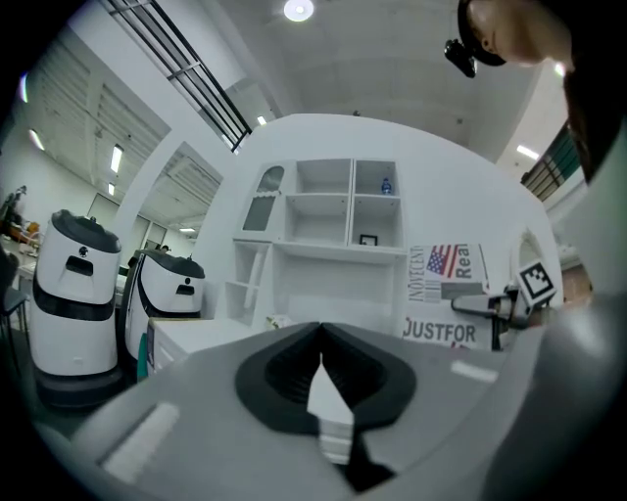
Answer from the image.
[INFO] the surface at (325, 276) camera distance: 96.4 cm
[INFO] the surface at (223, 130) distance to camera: 185.9 cm
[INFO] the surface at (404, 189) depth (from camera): 103.8 cm
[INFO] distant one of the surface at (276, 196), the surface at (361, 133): the surface at (361, 133)
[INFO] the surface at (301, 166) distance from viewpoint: 102.5 cm
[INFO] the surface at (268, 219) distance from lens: 88.6 cm
